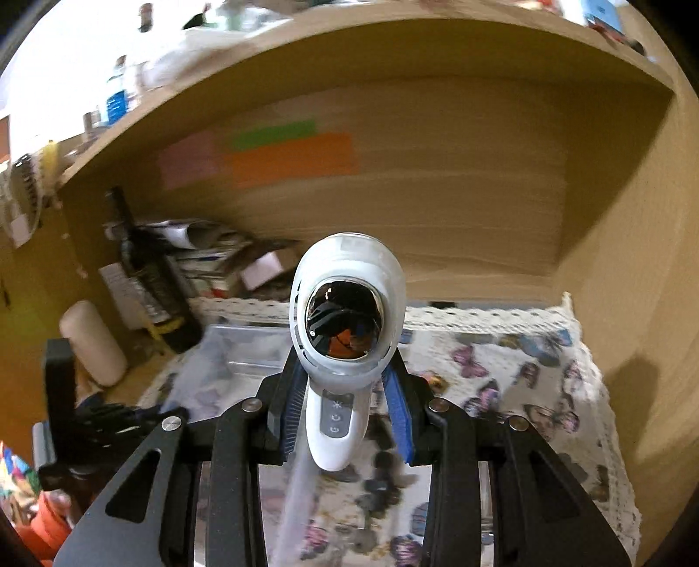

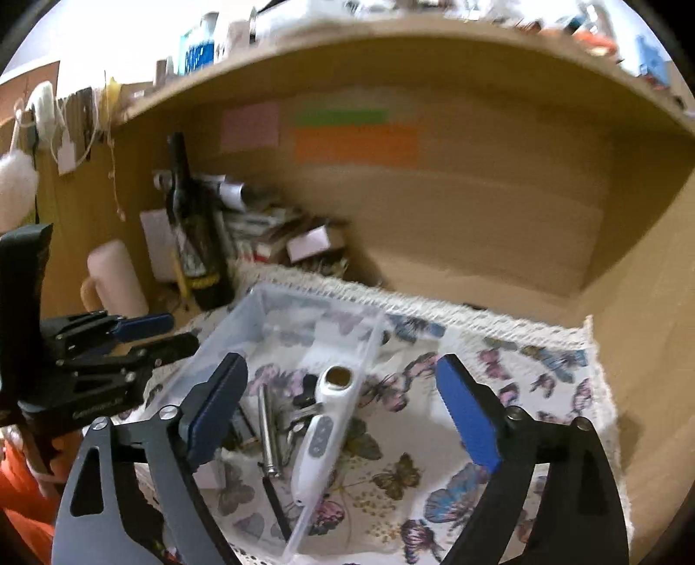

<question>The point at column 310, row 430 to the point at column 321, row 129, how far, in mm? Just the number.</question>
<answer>415</answer>
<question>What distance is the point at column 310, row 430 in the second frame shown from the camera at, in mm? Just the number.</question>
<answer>223</answer>
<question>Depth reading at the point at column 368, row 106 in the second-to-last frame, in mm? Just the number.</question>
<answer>291</answer>
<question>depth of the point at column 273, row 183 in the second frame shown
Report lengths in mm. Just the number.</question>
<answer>461</answer>
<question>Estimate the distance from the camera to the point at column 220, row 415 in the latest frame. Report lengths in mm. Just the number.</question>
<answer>79</answer>
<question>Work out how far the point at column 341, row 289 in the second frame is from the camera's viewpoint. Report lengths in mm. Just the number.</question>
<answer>395</answer>
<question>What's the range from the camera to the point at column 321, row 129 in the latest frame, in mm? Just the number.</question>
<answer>377</answer>
